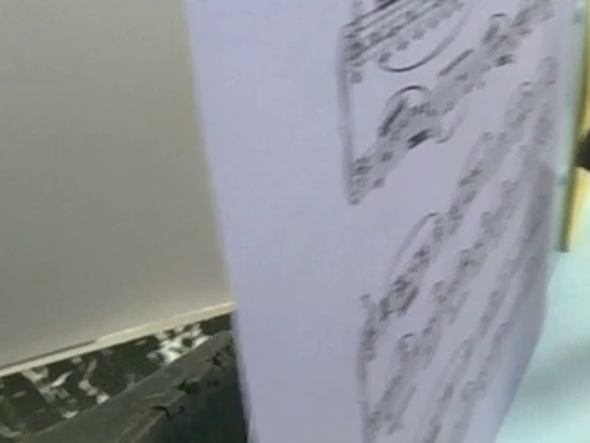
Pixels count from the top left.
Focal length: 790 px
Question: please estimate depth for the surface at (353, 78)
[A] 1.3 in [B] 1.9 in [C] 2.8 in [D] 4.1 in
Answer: [D]

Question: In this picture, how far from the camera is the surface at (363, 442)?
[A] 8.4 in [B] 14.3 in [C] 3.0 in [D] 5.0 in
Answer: [D]

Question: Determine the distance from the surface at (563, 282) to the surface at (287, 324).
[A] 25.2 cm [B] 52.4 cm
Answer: [A]

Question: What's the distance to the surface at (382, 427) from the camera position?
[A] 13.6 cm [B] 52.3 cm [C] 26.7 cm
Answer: [A]

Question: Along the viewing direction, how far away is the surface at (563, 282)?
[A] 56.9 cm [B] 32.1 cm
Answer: [B]

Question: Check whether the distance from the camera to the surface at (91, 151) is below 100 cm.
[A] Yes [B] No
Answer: [A]

